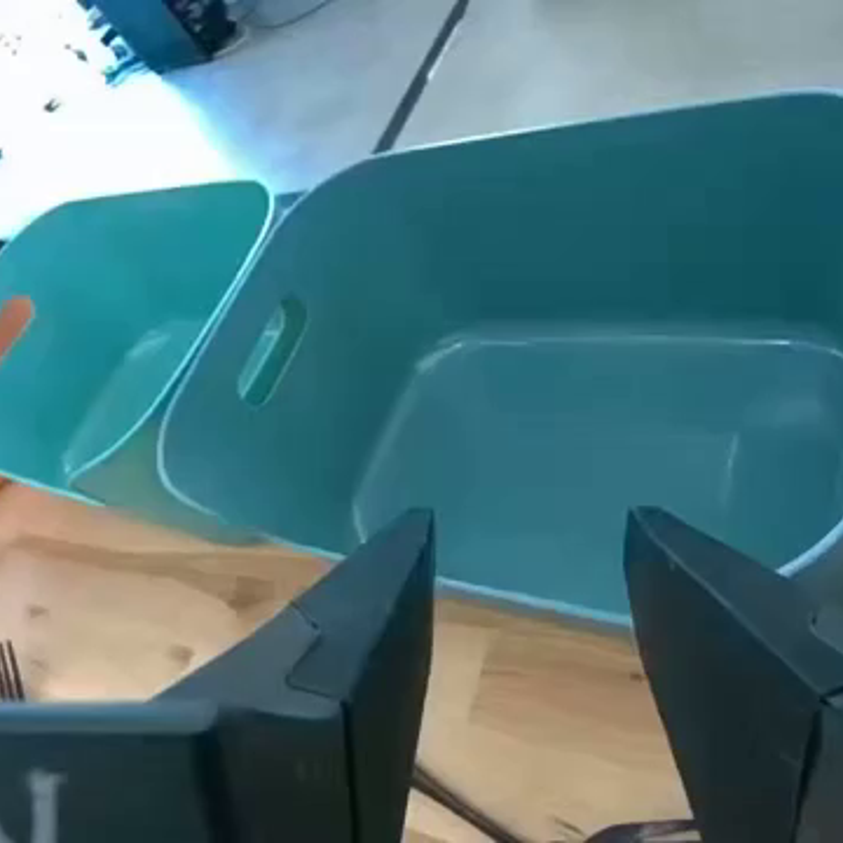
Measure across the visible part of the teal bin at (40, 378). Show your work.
Real span ≈ 20.4 cm
Edges: (63, 493), (89, 199)
Span in pixels = sqrt((89 - 63)^2 + (493 - 199)^2) = 295 px
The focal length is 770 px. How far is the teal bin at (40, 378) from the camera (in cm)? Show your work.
Depth = focal length * real span / span in pixels = 770 * 20.4 / 295 = 53.2 cm
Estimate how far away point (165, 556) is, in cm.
45.8
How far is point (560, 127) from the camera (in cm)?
30.6
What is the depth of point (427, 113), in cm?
231.1
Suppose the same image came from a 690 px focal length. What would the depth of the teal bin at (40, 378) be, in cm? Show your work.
Depth = focal length * real span / span in pixels = 690 * 20.4 / 295 = 47.7 cm
